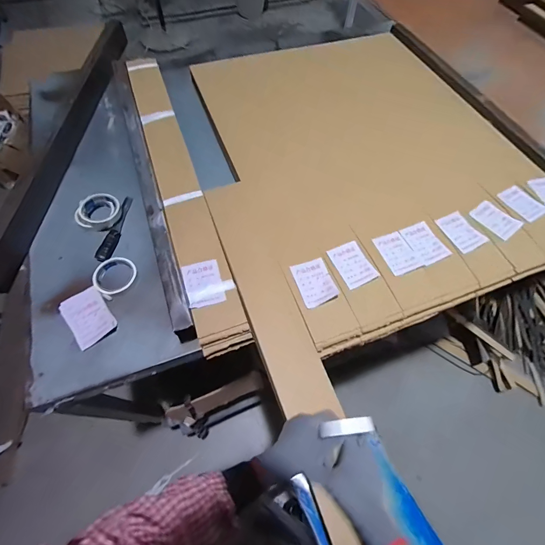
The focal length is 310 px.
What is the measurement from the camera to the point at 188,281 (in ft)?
2.117

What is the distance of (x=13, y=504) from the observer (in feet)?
3.782

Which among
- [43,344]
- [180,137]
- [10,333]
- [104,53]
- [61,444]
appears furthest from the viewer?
[10,333]

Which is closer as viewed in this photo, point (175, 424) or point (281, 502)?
point (281, 502)

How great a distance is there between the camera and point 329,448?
0.488 meters

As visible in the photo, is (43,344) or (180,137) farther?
(180,137)

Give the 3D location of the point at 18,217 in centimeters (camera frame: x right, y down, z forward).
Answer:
(-60.2, -12.9, 72.4)

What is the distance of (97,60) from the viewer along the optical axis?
41.40 inches

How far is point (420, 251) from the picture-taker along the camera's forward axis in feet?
2.282

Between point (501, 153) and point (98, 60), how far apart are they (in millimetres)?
1320

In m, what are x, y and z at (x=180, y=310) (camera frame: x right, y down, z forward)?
(-0.179, 0.074, 0.593)

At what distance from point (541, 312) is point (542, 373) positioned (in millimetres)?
279

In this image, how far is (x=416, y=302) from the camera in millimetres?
640

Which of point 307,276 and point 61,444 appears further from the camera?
point 61,444

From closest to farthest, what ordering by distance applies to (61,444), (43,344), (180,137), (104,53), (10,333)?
(43,344), (180,137), (104,53), (61,444), (10,333)

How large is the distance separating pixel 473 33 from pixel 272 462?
6.279ft

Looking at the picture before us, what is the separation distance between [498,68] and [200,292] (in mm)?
1698

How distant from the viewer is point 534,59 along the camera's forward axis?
131.0cm

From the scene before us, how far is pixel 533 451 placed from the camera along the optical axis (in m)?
1.405

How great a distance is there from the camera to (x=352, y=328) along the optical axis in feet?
2.016

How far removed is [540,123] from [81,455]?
7.980ft

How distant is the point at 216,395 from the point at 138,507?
59.8cm

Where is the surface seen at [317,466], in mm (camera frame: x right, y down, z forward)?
(69, 297, 470)
